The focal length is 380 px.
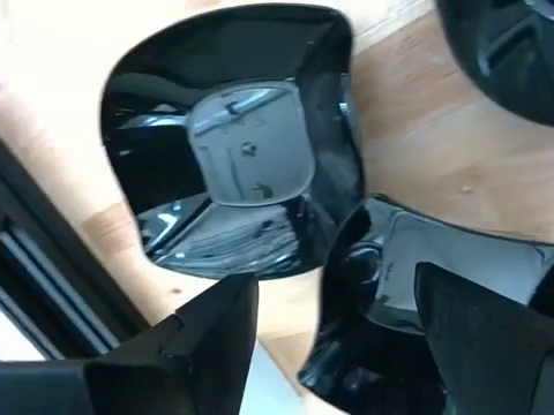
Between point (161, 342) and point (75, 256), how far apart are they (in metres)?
0.168

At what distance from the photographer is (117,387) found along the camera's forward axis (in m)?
0.042

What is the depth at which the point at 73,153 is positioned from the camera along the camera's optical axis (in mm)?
195

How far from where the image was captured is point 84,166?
0.645 ft

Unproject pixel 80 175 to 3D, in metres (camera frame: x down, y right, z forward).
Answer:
(-0.016, -0.102, 0.200)

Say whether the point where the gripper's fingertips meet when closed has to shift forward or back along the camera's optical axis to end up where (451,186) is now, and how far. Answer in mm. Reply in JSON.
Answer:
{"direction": "forward", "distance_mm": 27}

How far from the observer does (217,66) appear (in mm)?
112

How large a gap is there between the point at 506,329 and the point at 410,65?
0.299 feet

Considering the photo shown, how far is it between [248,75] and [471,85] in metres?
0.072

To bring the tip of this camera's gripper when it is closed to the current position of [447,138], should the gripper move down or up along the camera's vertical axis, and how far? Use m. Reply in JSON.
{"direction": "up", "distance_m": 0.044}

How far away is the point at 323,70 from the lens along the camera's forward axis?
0.107 meters

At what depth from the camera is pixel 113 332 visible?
0.696 feet

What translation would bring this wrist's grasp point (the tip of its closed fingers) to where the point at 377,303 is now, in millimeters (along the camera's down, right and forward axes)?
(14, 19, 20)

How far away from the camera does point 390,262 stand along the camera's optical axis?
124mm

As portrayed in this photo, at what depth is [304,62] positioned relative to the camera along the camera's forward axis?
0.105 m

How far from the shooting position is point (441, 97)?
0.123 meters

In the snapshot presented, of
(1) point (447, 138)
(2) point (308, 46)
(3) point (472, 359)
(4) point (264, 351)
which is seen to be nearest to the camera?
(3) point (472, 359)

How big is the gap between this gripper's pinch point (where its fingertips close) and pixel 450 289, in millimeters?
35

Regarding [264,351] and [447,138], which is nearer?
[447,138]

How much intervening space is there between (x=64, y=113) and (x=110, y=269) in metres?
0.090

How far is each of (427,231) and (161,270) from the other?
14.8 cm

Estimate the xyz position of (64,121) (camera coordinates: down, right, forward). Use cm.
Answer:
(-4.2, -10.5, 18.9)

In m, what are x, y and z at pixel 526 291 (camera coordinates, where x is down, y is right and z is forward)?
(0.026, 0.077, 0.110)

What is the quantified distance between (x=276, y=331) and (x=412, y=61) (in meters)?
0.137

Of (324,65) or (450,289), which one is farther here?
(324,65)

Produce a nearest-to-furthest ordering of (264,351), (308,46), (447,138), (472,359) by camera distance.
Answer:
(472,359), (308,46), (447,138), (264,351)
